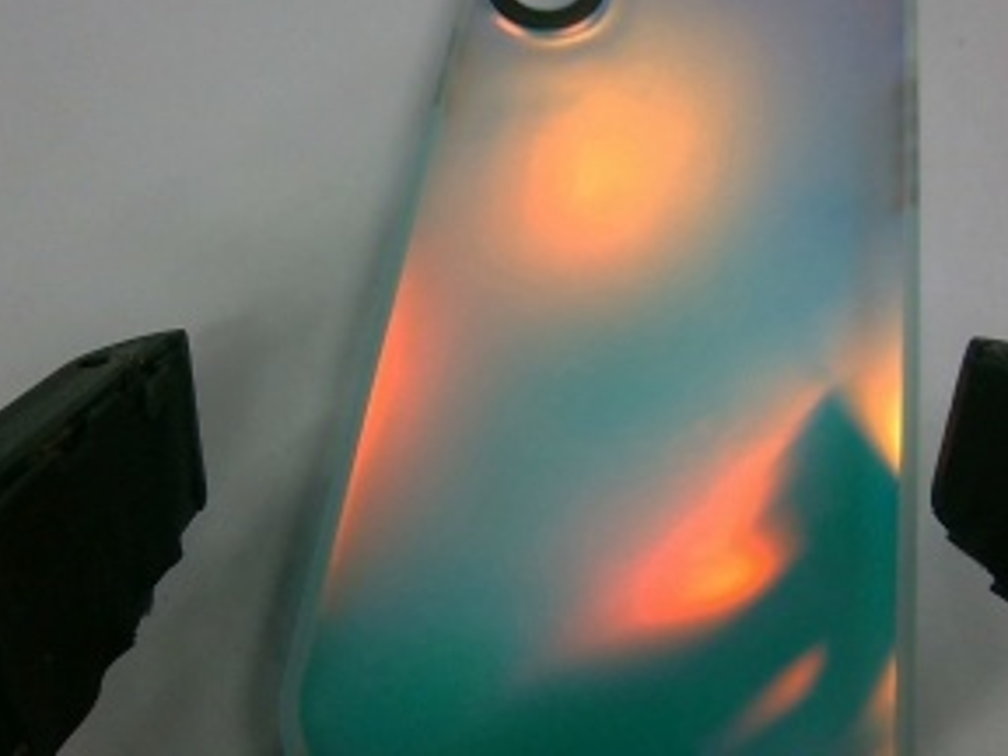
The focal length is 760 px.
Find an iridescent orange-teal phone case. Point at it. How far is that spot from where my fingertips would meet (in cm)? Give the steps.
Where the fingertips would meet: pixel (566, 380), depth ≈ 11.2 cm
Iridescent orange-teal phone case: pixel (631, 425), depth ≈ 10.7 cm
Ahead = object depth - fingertip depth = 10.7 - 11.2 = -0.5 cm
Right of the fingertips ≈ 0.9 cm
Down from the fingertips ≈ 0.6 cm
Straight-line distance = √(ahead² + right² + down²) = √((-0.5)² + 0.9² + 0.6²) = 1.2 cm
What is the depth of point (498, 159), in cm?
12.1
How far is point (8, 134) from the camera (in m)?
0.122
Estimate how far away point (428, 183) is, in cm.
12.0
